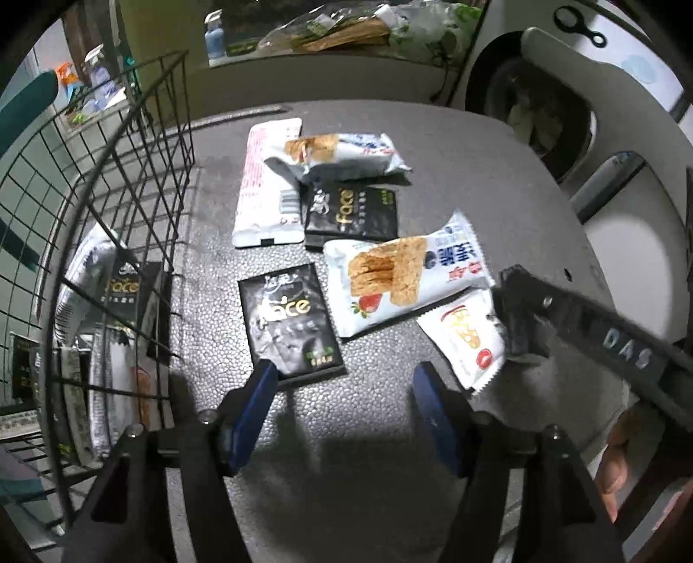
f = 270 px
- If a finger tracing straight across the picture must touch the white printed packet at (465, 329) before the dark tissue pack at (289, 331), does it start from the right or left?
- right
- If the white printed packet at (465, 329) got shoved away from the white wrapper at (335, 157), would it move to the right from the camera's view?
- yes
